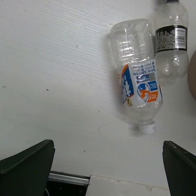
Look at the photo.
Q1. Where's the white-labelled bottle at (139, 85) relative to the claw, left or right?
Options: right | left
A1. right

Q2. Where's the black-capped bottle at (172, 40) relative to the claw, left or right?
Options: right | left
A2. right

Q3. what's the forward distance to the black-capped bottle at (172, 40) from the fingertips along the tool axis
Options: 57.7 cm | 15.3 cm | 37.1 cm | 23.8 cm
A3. 23.8 cm

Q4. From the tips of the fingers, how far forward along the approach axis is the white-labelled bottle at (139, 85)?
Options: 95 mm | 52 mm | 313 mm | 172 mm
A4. 172 mm

